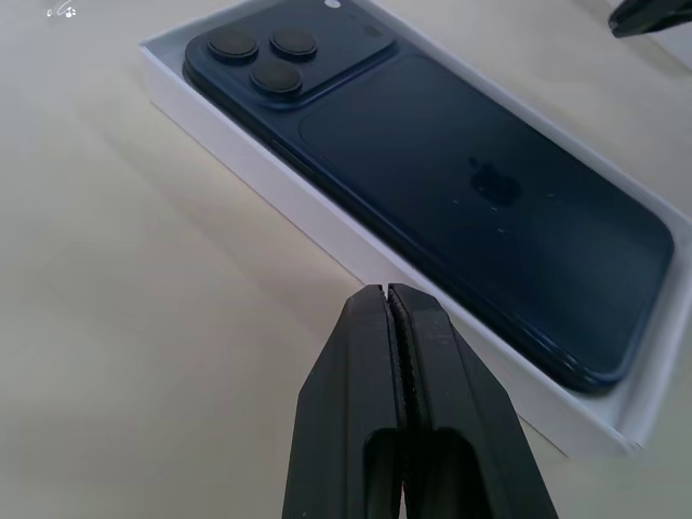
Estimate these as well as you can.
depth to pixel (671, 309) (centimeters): 13
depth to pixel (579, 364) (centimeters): 10
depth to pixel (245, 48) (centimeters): 13
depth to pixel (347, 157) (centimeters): 12
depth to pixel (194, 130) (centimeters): 14
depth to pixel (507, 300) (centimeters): 11
